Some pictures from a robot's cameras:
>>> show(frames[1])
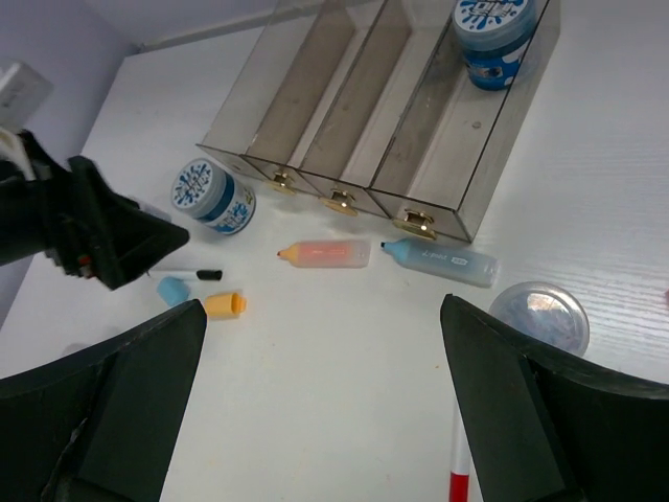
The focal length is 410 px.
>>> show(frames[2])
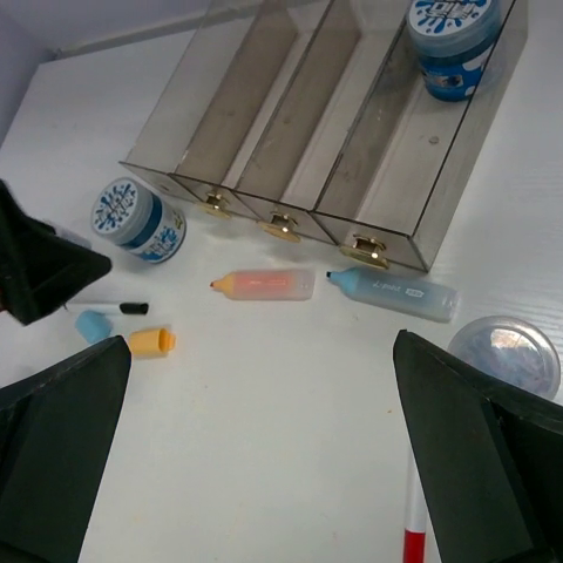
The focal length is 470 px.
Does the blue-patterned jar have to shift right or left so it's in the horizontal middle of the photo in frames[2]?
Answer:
left
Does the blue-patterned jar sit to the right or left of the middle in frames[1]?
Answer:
right
